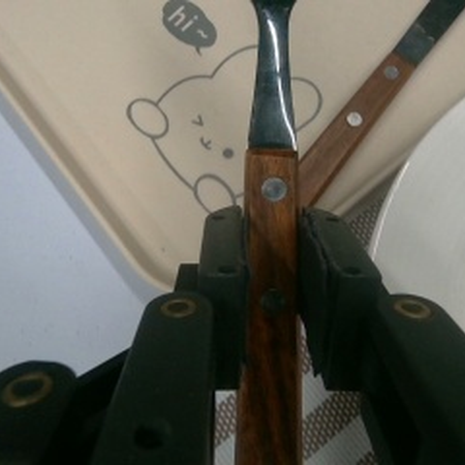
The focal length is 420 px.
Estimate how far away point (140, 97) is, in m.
0.185
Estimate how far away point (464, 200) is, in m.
0.138
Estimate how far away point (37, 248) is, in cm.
17.2
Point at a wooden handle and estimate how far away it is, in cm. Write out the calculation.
Location: (330, 150)
Edges: (336, 119), (360, 137)
Size in pixels = √((360 − 336)² + (137 − 119)²) = 30 px
Physical size ≈ 1.2 cm
Depth = focal length × physical size / size in pixels = 420 × 1.2 / 30 = 16.8 cm
